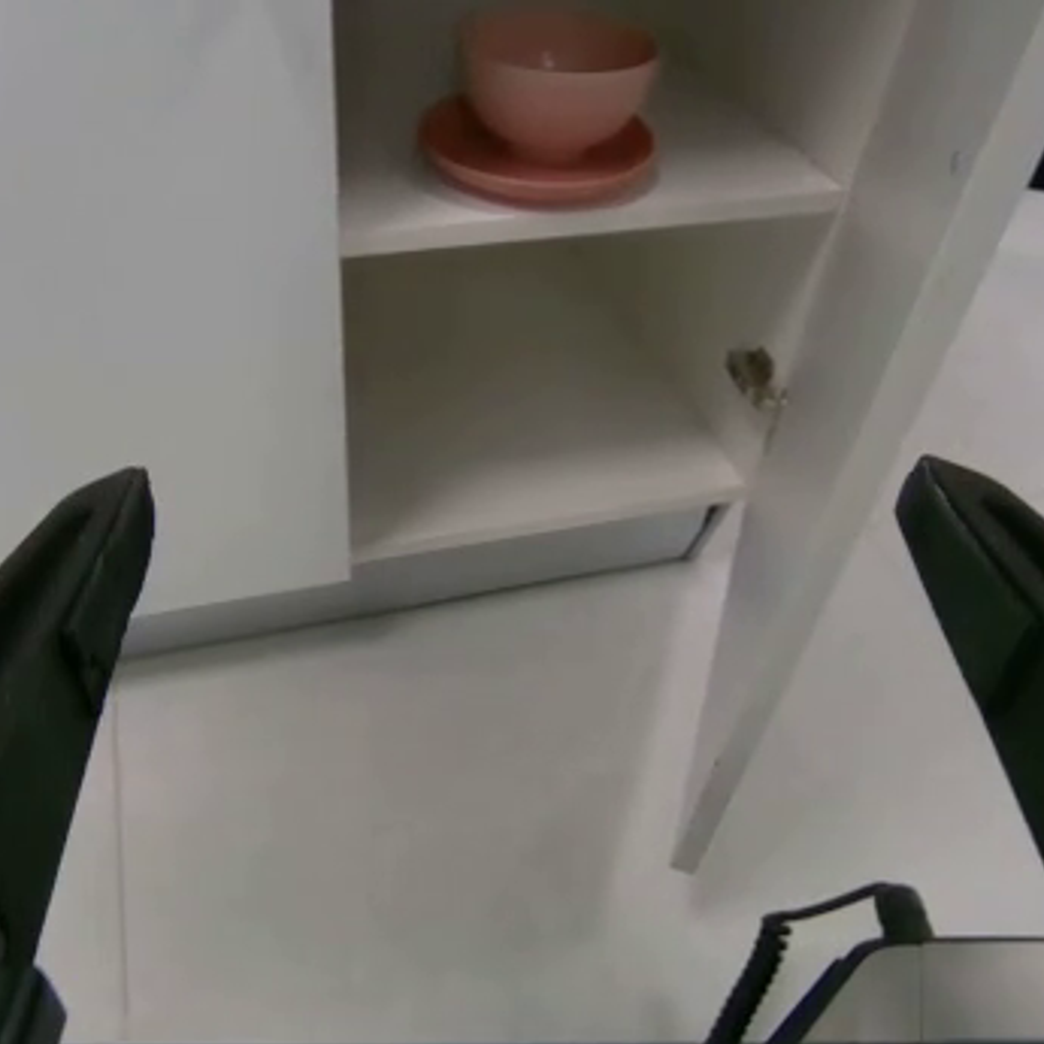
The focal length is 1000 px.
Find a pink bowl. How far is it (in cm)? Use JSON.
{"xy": [582, 86], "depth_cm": 65.7}
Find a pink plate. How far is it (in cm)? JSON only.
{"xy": [476, 161], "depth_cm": 68.6}
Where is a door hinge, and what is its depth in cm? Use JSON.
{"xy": [751, 364], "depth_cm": 85.2}
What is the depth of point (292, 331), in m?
0.659
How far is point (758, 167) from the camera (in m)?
0.743
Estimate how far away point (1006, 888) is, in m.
0.789
